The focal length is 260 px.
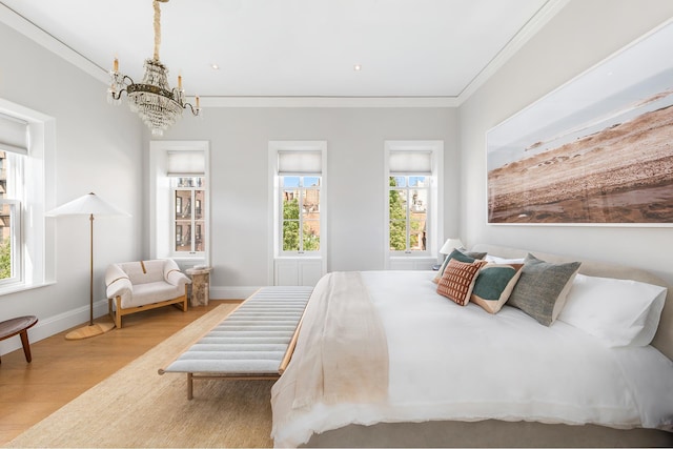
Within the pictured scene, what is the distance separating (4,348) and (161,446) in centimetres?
231

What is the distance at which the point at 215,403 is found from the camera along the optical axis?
5.88ft

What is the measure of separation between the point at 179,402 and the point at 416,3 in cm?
366

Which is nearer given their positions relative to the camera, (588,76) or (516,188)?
(588,76)

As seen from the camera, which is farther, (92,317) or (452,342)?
(92,317)

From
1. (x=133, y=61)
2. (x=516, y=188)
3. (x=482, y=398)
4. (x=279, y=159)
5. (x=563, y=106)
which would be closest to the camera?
(x=482, y=398)

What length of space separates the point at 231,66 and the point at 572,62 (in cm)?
345

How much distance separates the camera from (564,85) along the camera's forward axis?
2.11 m

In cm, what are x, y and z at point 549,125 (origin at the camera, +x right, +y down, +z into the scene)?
(182, -85, 226)

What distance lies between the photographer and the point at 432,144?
4098mm

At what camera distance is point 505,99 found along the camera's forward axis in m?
2.93

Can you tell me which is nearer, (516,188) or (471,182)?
(516,188)

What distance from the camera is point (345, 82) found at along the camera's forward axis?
360cm

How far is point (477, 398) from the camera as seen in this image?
1.18 meters

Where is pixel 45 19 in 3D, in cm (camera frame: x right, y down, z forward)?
(-281, -198, 254)

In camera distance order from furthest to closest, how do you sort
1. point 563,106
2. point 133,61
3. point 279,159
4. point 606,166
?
point 279,159 → point 133,61 → point 563,106 → point 606,166

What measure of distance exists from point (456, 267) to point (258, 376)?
5.56 ft

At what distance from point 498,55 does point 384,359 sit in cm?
346

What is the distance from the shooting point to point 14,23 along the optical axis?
8.16 feet

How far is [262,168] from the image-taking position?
4.12m

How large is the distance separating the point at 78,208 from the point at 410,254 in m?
4.29

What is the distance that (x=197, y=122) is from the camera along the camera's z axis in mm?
4090

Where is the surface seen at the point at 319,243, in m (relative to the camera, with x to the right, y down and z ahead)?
(-0.29, 0.31, 4.36)
